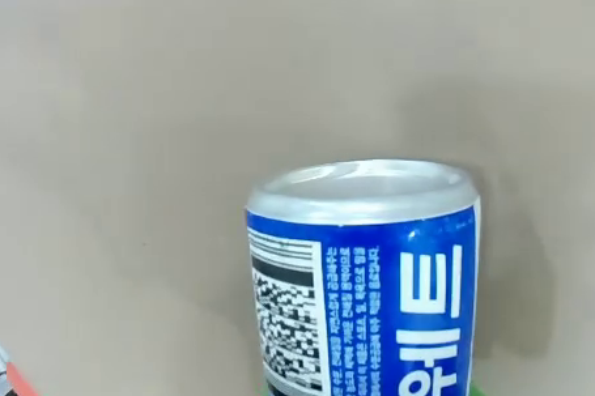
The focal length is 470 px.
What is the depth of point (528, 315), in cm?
13.6
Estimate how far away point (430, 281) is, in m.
0.085
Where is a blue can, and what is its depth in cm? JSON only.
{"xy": [364, 247], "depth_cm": 8.2}
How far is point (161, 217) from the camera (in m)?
0.158
